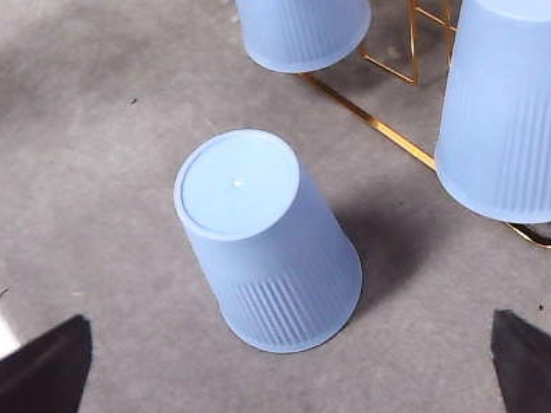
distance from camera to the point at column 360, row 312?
about 33.5 centimetres
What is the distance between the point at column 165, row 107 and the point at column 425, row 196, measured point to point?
about 19.4 centimetres
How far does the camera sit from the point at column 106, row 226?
about 40.2 centimetres
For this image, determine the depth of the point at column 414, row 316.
about 32.7 centimetres
